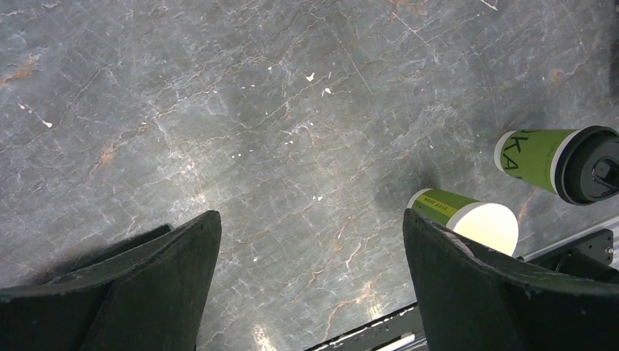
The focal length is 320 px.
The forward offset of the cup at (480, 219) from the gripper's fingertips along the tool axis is 90 millimetres.
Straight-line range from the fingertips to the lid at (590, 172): 345 millimetres.
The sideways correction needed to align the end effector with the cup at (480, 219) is 174 millimetres to the right.
